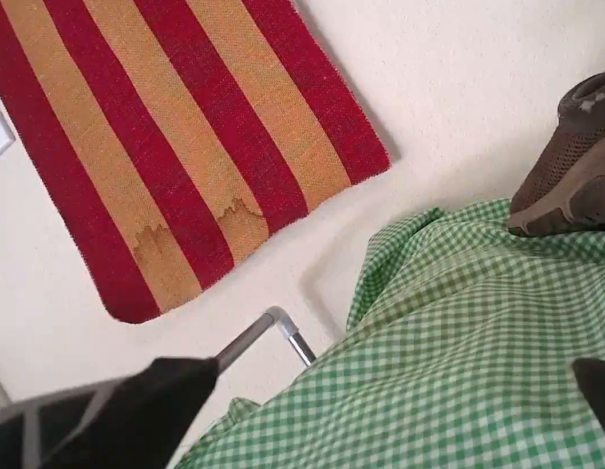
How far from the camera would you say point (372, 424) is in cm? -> 22.6 centimetres
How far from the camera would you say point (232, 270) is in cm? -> 60.1 centimetres
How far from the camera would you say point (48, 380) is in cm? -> 69.7 centimetres
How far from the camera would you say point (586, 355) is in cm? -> 19.6 centimetres
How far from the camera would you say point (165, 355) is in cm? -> 64.0 centimetres
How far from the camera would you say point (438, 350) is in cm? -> 24.7 centimetres
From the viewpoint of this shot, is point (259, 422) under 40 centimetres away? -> yes
